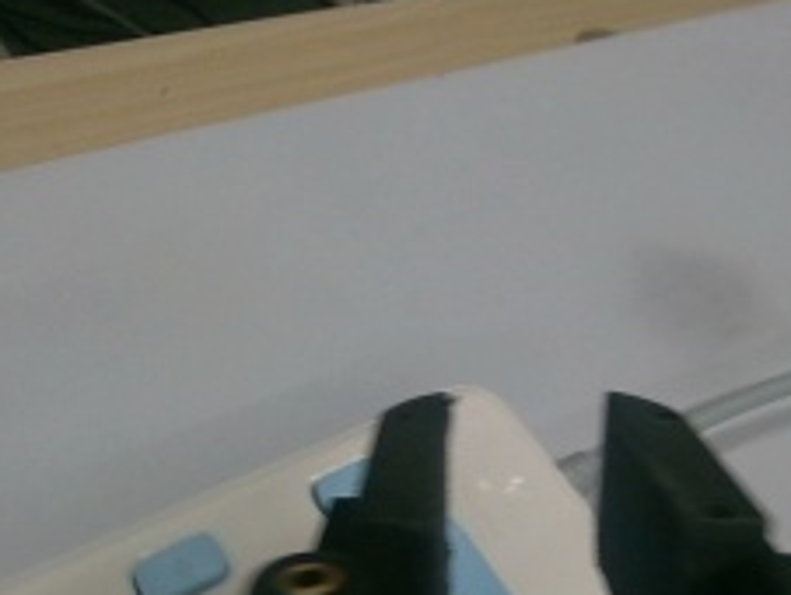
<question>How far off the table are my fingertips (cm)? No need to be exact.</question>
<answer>10</answer>
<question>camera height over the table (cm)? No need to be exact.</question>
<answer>19</answer>
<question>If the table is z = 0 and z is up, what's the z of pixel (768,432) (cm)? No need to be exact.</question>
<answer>0</answer>
